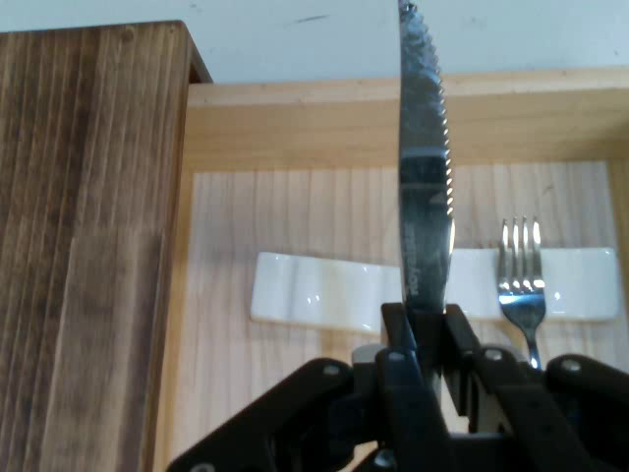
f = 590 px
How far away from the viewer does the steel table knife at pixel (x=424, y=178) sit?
164 millimeters from the camera.

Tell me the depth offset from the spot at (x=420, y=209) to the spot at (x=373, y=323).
Looks like 210 millimeters.

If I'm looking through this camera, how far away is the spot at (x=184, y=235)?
Estimated at 424 millimeters.

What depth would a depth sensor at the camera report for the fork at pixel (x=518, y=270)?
Maybe 365 millimeters.

